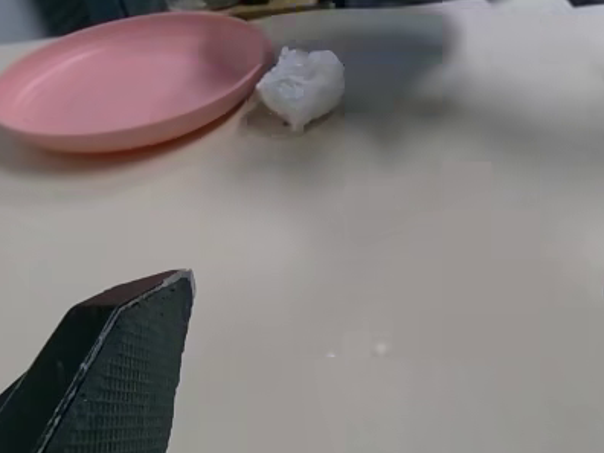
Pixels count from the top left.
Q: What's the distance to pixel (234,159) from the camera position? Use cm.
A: About 36.9 cm from the camera.
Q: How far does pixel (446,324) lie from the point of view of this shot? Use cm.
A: The depth is 23.9 cm.
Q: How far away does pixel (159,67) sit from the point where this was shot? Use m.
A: It's roughly 0.483 m from the lens.
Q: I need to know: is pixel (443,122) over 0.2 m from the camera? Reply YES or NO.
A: YES.
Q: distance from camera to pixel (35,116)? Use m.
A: 0.430 m.
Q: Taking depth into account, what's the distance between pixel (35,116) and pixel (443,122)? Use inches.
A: ~10.9 in
